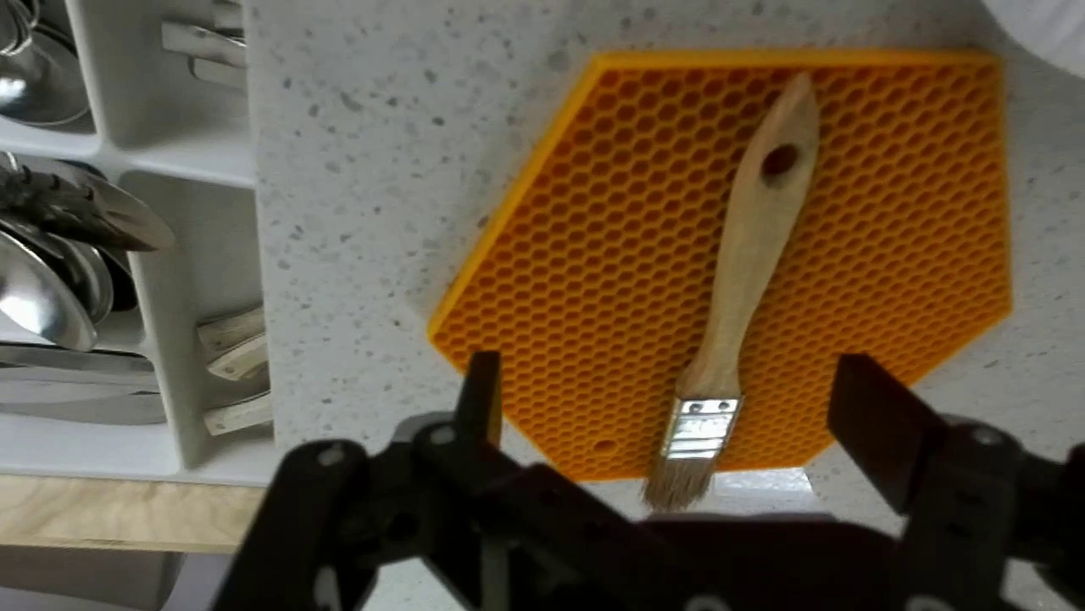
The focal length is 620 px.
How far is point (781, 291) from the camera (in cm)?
19.2
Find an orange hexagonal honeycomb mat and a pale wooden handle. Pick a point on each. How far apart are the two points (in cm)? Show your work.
Orange hexagonal honeycomb mat: at (576, 279), depth ≈ 18.1 cm
Pale wooden handle: at (753, 230), depth ≈ 16.5 cm
Gap in the image plane ≈ 4.8 cm
Depth gap = 18.1 - 16.5 = 1.6 cm
Total distance = sqrt(gap in the image plane^2 + depth gap^2) = sqrt(4.8^2 + 1.6^2) = 5.1 cm
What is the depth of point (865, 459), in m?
0.14
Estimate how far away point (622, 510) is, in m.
0.28
